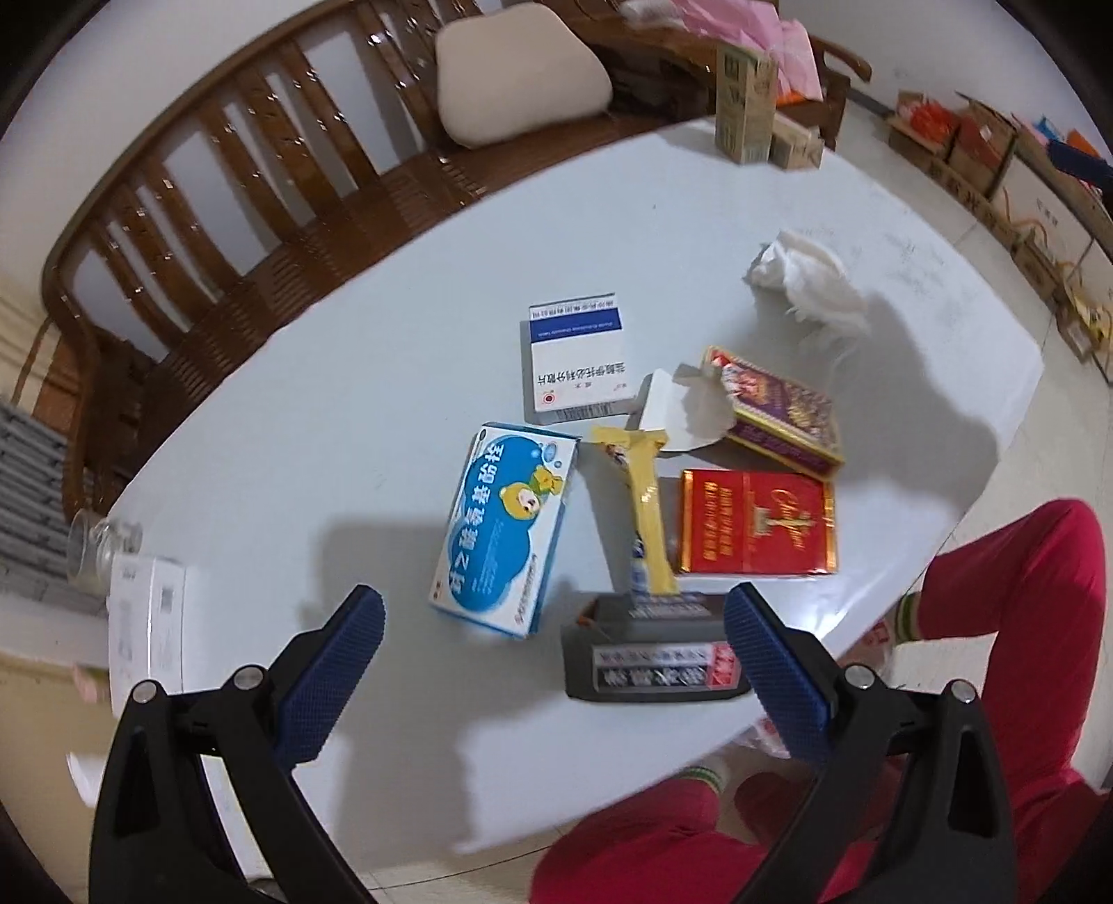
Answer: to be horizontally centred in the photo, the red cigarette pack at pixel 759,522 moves left.
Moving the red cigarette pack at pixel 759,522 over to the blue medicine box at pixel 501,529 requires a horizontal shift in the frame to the left.
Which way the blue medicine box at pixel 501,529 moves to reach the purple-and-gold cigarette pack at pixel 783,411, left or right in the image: right.
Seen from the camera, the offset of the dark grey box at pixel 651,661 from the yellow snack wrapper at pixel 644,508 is 0.1 inches to the right, 2.7 inches down and 0.9 inches back.
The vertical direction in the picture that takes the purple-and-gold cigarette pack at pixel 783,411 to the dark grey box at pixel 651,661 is down.
